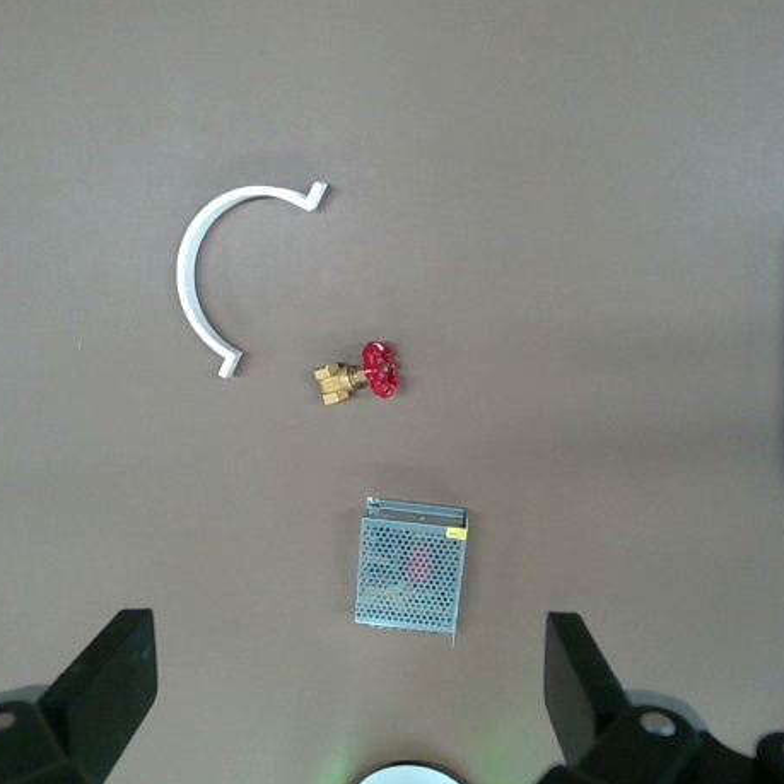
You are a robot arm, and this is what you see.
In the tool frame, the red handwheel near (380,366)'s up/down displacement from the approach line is 5 cm up.
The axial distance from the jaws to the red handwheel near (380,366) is 43 cm.
